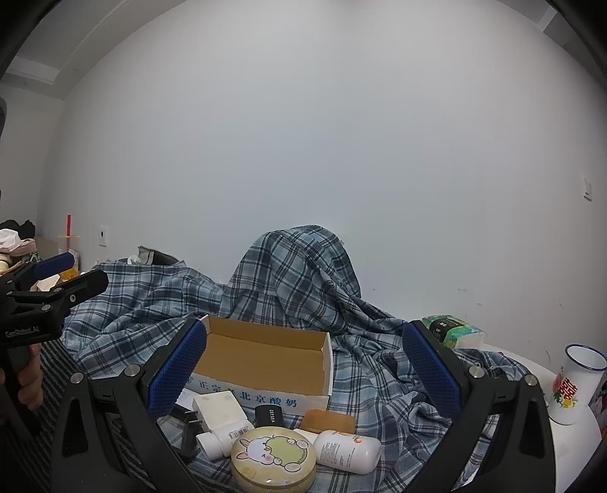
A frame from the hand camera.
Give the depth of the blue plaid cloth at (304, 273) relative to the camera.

0.442 meters

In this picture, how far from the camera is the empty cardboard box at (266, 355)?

0.375 meters

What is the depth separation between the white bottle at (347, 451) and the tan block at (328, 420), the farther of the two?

0.067 meters

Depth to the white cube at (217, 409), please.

0.196 meters

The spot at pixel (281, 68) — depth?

0.567 meters

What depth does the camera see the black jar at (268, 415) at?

0.200 meters

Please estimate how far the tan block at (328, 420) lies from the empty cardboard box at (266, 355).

0.190 meters

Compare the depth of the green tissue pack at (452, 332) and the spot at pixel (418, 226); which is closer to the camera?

The green tissue pack at (452, 332)

